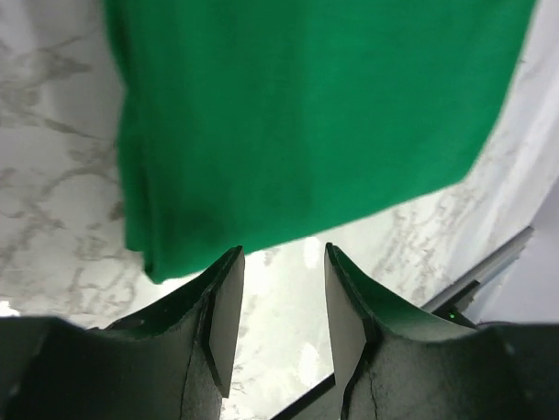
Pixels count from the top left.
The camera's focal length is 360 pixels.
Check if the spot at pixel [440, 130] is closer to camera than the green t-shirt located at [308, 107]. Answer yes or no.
No.
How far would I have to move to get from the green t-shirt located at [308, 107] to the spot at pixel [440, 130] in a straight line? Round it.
I get 11 centimeters.
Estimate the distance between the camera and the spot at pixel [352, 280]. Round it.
Estimated at 10 centimeters.
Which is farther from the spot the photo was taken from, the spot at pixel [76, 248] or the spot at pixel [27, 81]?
The spot at pixel [76, 248] lies farther out.
